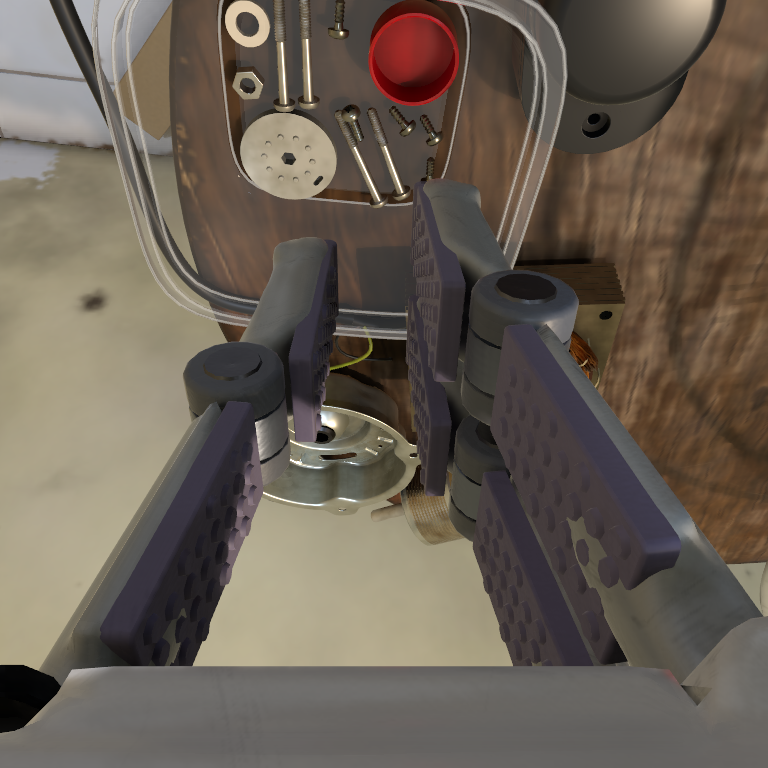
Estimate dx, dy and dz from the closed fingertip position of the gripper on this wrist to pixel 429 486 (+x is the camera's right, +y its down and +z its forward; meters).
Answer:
(0.010, 0.033, -0.014)

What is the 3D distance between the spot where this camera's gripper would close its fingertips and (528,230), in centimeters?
17.7

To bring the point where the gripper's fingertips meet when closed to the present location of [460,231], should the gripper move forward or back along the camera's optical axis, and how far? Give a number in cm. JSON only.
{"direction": "back", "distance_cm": 2.3}

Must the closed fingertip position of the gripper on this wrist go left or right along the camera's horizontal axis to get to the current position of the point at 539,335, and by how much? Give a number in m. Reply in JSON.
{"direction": "right", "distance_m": 0.022}

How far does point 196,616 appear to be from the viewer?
0.242ft

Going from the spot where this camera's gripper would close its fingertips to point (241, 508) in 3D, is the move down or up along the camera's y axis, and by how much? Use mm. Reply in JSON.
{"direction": "down", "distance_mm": 31}

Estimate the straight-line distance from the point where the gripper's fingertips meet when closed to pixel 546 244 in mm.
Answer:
185

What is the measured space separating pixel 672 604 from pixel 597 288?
0.237 metres

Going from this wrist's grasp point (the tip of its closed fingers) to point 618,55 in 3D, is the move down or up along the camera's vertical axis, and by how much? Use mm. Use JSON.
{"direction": "up", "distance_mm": 77}

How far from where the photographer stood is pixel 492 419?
0.091 metres

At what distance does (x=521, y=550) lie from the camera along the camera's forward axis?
3.36 inches

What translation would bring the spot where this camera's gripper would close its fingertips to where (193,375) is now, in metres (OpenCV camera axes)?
(-0.026, 0.013, -0.037)

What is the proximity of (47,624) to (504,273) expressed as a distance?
55.2 centimetres

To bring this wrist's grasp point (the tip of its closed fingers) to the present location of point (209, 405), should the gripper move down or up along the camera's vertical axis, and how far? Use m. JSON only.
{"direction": "down", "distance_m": 0.017}

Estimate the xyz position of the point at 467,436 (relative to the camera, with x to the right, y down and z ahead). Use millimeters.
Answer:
(14, 9, 103)

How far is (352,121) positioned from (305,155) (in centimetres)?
2.4

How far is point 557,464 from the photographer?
68 mm

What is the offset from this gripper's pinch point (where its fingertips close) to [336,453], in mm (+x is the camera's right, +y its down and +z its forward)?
(-29, 60, 285)

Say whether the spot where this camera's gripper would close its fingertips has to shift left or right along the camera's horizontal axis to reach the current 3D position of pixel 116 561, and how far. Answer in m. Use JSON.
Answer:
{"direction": "left", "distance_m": 0.026}

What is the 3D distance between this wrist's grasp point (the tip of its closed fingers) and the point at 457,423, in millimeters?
30
